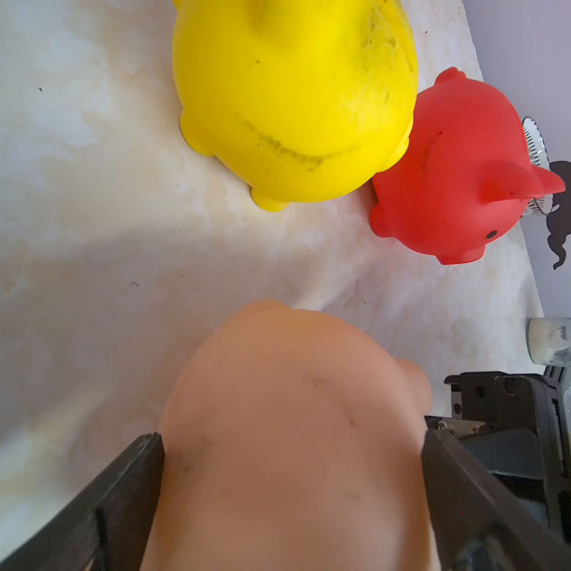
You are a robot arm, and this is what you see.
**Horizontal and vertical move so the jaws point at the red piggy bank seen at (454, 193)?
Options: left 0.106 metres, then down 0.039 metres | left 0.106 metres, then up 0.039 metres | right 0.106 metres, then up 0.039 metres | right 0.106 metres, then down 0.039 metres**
right 0.106 metres, then up 0.039 metres

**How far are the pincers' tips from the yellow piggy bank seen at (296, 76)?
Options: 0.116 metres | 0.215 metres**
0.116 metres

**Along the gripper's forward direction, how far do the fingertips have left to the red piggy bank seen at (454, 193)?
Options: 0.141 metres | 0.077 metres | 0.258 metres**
0.141 metres

